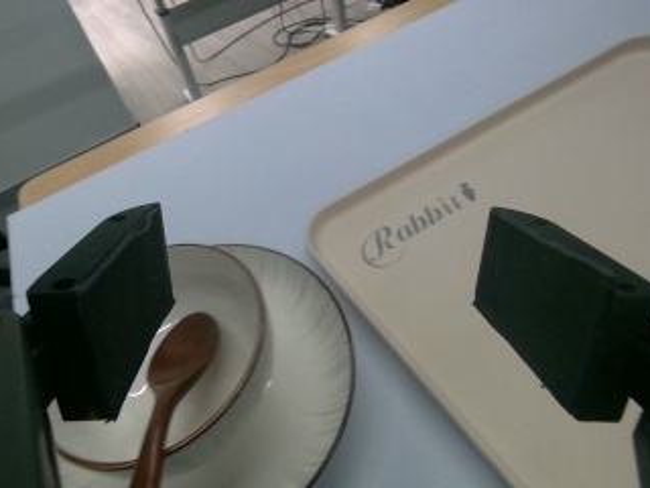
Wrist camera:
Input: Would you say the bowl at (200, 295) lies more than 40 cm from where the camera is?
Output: no
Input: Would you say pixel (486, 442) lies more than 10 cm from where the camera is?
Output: yes
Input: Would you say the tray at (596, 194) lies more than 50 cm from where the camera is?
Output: no
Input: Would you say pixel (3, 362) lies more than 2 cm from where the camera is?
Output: yes
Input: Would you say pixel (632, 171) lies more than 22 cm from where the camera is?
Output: yes
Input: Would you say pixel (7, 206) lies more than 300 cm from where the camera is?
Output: no
